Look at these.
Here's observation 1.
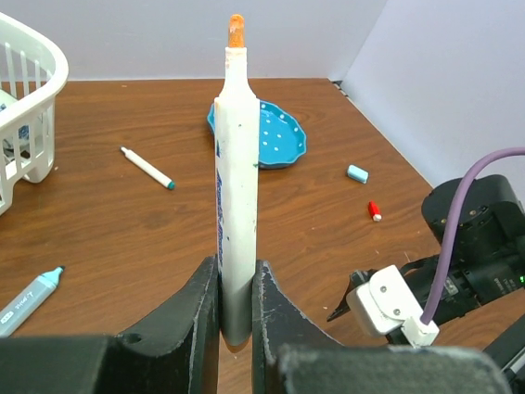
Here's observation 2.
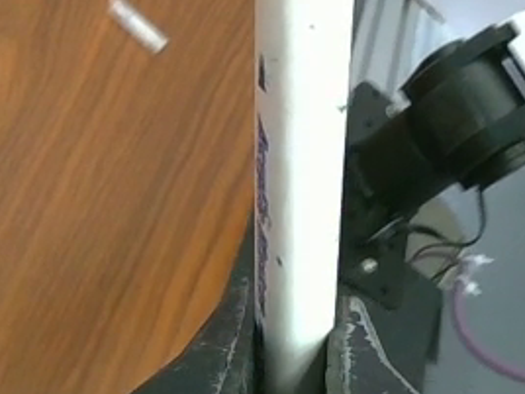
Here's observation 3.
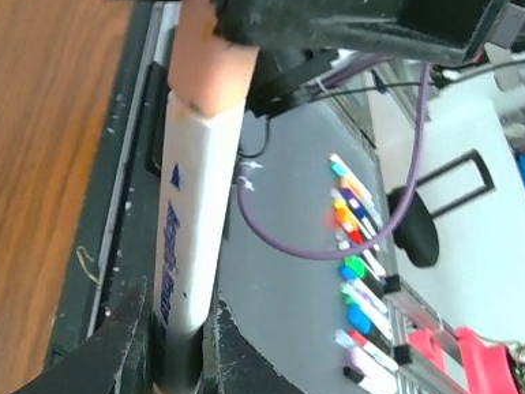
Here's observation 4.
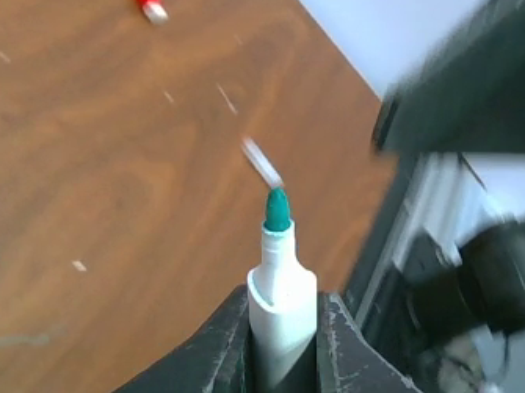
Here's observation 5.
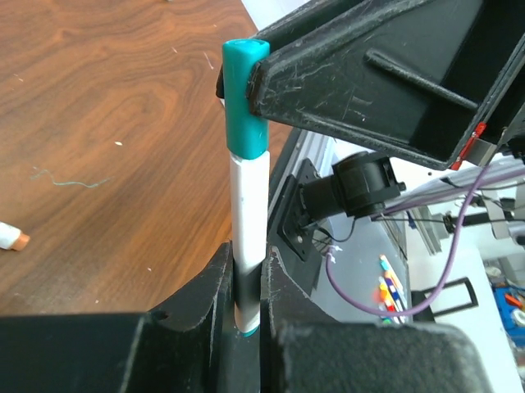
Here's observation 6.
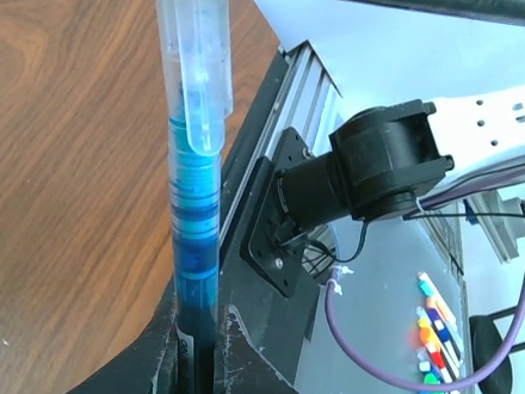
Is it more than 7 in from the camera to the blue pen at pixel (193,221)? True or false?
False.
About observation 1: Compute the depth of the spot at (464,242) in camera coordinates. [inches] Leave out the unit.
11.7
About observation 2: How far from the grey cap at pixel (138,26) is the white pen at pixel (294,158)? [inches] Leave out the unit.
15.9
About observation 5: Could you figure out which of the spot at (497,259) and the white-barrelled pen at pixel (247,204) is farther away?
spot at (497,259)
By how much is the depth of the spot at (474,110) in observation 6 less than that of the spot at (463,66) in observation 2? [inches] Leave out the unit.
2.7
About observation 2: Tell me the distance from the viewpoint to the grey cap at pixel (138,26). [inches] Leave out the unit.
19.2
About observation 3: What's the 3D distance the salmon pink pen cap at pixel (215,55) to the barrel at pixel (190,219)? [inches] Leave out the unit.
1.3
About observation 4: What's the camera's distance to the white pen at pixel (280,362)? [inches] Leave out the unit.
4.7
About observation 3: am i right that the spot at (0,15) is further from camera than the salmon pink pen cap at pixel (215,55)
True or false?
True.
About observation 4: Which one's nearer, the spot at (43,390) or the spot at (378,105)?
spot at (43,390)
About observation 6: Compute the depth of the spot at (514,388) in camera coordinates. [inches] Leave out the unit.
77.4
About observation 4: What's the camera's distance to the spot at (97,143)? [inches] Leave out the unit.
16.0
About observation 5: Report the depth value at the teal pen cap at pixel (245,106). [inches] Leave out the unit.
3.3
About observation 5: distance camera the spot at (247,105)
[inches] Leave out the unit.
3.3
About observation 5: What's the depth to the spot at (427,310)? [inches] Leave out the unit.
74.8
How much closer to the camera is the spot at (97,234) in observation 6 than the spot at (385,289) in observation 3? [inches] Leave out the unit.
20.7
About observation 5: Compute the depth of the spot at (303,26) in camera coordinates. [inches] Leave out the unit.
3.5
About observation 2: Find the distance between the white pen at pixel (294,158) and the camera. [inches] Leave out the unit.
4.2
